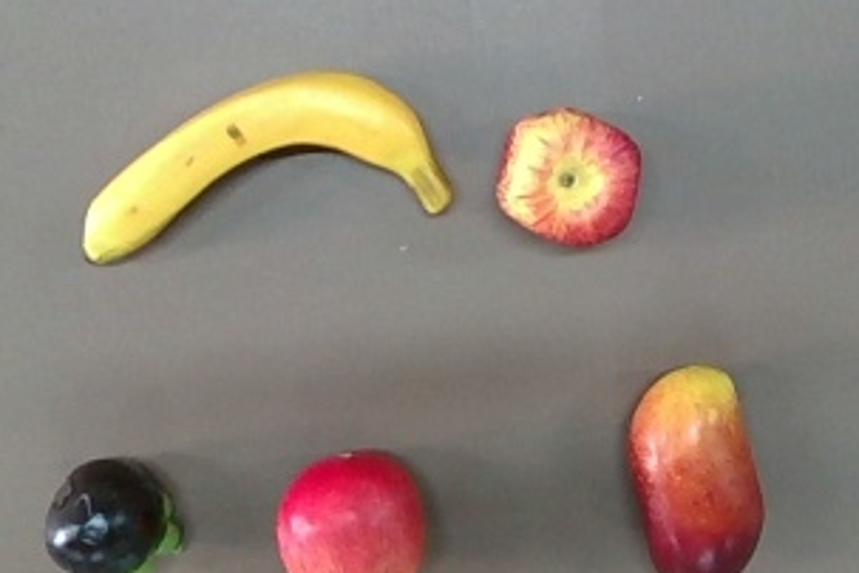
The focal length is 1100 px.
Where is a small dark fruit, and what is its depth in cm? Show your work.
Pixel: (111, 523)
Edge pixels: (46, 535), (170, 504)
Size in pixels = √((170 - 46)² + (535 - 504)²) = 128 px
True size ≈ 6.4 cm
Distance = focal length · true size / size in pixels = 1100 · 6.4 / 128 = 55.0 cm
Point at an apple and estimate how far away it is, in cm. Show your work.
Pixel: (565, 188)
Edge pixels: (504, 155), (635, 199)
Size in pixels = √((635 - 504)² + (199 - 155)²) = 138 px
True size ≈ 6.6 cm
Distance = focal length · true size / size in pixels = 1100 · 6.6 / 138 = 52.6 cm
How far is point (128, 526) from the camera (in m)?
0.573
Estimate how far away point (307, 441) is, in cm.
60.5
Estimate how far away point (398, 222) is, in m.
0.581
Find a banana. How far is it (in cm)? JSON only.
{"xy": [344, 112], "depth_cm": 53.7}
